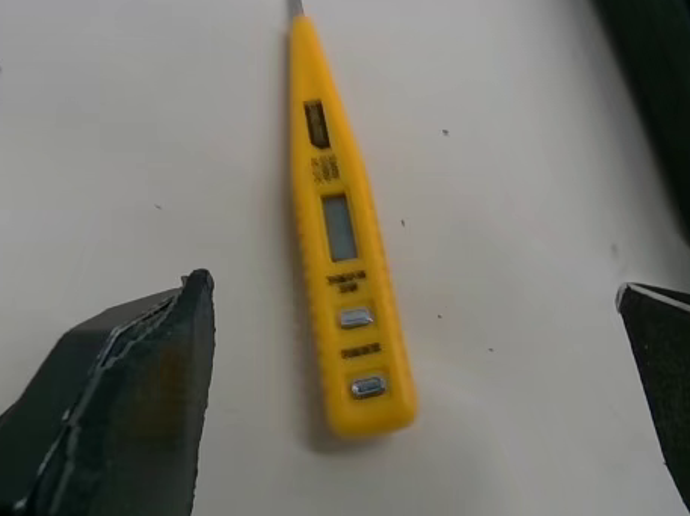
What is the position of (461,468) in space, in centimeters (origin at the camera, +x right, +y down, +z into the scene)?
(2.4, 4.3, 11.8)

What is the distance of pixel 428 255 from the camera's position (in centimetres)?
13.5

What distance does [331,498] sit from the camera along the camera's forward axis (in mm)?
111

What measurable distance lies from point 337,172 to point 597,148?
0.08 metres

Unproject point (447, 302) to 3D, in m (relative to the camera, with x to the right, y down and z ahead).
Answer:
(0.023, 0.010, 0.131)

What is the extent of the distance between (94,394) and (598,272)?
0.400 feet

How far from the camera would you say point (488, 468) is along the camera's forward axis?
0.389 feet

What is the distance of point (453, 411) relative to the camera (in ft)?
0.40

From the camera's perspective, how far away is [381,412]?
0.384ft

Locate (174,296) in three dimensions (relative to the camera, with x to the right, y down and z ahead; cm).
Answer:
(-2.5, 0.6, 8.9)

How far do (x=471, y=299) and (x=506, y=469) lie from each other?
0.123 feet

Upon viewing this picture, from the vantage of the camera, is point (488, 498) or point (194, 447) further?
point (488, 498)

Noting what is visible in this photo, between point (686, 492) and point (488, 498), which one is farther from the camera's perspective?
point (488, 498)

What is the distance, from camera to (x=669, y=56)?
16.7cm

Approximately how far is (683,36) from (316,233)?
0.403 ft

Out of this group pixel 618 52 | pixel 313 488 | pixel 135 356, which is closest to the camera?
pixel 135 356

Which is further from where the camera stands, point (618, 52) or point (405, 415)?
point (618, 52)

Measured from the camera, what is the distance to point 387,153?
0.14 meters

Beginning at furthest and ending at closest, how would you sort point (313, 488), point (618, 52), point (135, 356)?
1. point (618, 52)
2. point (313, 488)
3. point (135, 356)

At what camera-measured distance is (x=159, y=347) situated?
74mm

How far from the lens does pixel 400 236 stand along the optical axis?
0.14m

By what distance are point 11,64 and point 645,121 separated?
166 mm

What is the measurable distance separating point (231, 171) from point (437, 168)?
49 mm
